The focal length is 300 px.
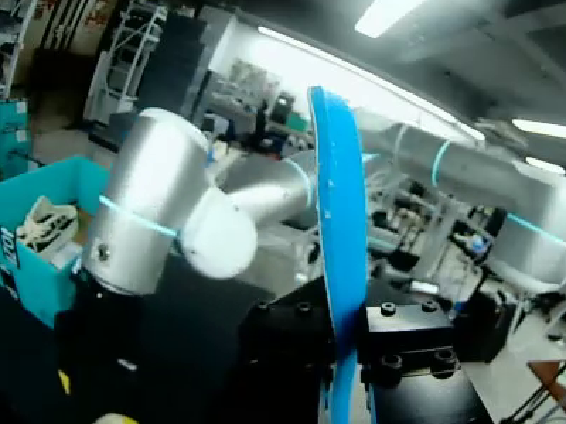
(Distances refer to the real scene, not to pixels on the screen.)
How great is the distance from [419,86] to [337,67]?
1457mm

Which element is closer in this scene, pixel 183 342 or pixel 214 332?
pixel 183 342

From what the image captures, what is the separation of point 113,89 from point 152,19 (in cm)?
124.9

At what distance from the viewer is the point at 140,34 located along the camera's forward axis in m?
3.703

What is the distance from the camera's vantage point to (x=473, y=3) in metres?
1.869

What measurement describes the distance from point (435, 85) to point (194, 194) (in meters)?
5.200

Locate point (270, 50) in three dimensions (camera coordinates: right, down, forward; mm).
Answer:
(-302, -2706, 4557)

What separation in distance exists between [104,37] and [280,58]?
3.093 m

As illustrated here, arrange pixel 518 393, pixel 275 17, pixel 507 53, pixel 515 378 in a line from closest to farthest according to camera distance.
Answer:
pixel 518 393 → pixel 515 378 → pixel 507 53 → pixel 275 17

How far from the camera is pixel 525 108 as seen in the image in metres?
3.354

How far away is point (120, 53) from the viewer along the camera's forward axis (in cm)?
377.5

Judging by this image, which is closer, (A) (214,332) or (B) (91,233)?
(B) (91,233)

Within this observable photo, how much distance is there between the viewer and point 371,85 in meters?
4.605

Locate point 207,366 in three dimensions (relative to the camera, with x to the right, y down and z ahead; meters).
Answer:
(-0.160, 0.302, 0.518)

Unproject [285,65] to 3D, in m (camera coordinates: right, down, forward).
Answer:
(-0.038, -2.431, 4.607)

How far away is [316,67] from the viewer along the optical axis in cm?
458.4

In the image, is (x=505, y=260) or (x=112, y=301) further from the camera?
(x=112, y=301)

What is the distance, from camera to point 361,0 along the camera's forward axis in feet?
10.340

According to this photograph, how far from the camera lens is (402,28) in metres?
3.346

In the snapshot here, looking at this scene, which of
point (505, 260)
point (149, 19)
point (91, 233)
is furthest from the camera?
point (149, 19)

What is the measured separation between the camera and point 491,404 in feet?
4.436

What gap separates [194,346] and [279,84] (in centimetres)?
477.6

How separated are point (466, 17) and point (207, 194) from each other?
3409 millimetres
